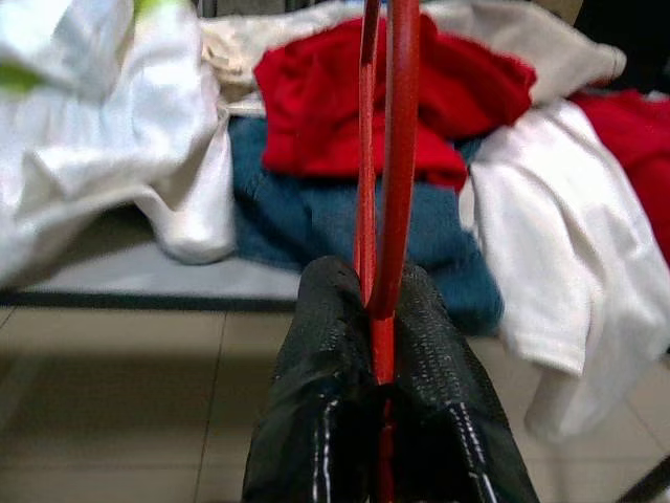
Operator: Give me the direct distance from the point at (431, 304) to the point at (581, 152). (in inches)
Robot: Around 13.5 inches.
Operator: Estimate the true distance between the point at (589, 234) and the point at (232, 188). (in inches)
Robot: Straight line: 9.8 inches.
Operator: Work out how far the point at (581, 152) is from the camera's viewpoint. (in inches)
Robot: About 13.4 inches.
